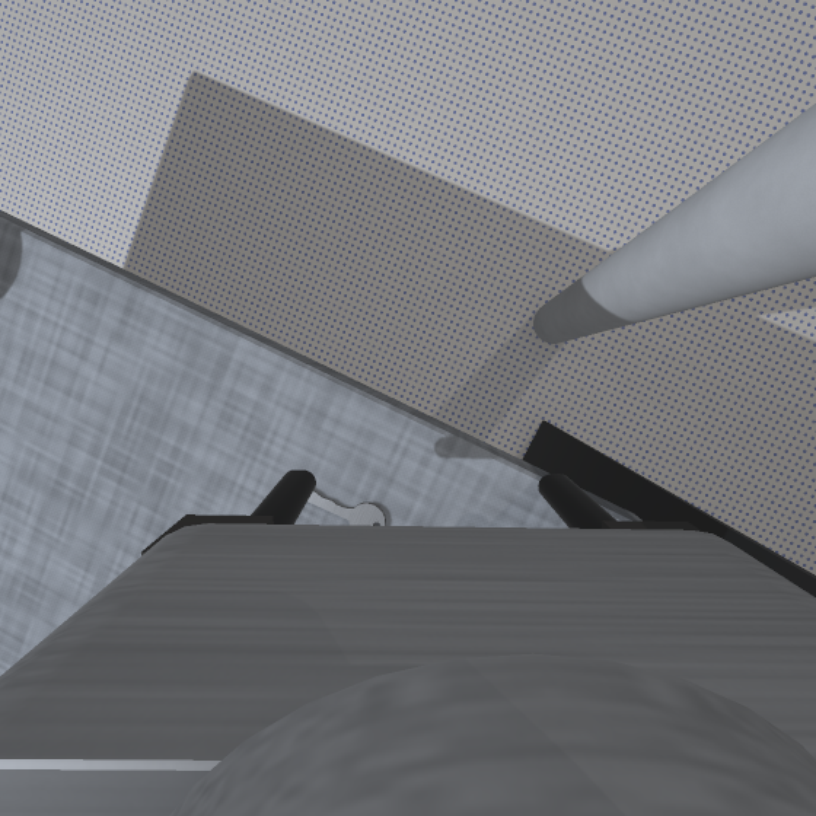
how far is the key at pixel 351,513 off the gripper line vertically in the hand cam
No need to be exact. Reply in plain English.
Moving 33 mm down aligns it.
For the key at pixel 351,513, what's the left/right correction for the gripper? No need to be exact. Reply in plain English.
That's 36 mm left.
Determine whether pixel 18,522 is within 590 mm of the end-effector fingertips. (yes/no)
Yes
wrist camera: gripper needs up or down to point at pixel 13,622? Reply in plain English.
Shift down.
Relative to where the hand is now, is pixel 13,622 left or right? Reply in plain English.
That's left.
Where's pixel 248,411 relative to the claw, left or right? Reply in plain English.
Left.
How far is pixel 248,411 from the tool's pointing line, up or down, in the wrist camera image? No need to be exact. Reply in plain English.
I'd say 17 mm up.
